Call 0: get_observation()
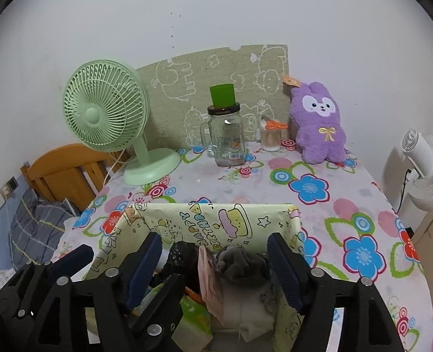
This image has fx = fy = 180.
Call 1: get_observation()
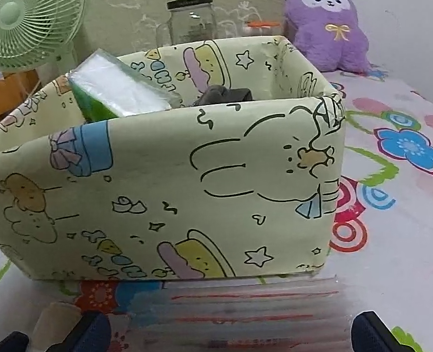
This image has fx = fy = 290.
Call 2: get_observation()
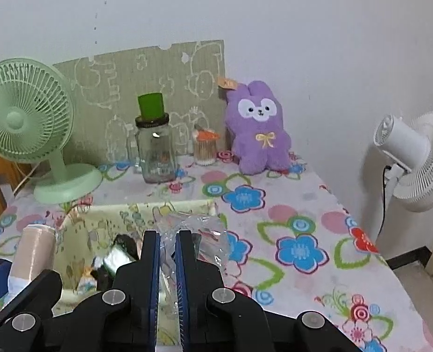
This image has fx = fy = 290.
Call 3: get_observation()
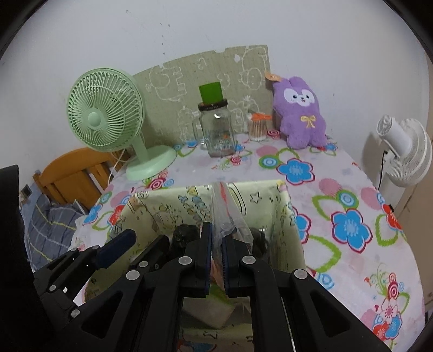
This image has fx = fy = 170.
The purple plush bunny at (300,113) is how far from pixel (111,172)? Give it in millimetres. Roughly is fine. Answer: 749 mm
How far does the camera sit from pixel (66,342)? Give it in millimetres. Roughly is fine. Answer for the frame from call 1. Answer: 76 mm
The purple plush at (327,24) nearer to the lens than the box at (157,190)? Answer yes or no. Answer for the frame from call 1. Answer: no
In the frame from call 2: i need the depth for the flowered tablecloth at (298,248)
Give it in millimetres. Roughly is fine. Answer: 414 mm
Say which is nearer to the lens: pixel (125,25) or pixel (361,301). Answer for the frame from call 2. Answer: pixel (361,301)
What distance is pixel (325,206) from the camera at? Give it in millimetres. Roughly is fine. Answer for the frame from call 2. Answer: 504 mm
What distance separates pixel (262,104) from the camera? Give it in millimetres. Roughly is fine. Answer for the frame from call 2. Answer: 637 mm
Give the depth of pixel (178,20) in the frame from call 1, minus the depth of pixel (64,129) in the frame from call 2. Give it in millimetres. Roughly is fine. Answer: -68 mm
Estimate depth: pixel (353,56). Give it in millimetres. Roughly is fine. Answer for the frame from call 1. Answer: 425 mm
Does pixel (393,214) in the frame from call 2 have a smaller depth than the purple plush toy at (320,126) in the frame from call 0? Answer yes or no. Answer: no
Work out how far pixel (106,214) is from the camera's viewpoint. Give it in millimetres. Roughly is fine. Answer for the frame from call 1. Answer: 120 mm
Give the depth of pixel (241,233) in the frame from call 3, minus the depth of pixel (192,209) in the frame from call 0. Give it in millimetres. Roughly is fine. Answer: -63 mm
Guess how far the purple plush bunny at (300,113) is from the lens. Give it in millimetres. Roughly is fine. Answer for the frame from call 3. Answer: 352 mm
